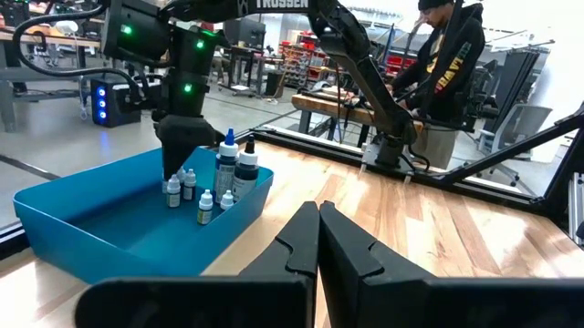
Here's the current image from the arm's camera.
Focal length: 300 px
fingertips to the blue bin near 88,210 along approach axis (inches)	9.2
lateral correction for the blue bin	left
the blue-tipped bottle near 225,160 side-to-side offset from the gripper axis (inches; count left as positive)	4.4
the blue-tipped bottle near 225,160 depth estimate (inches)	17.0
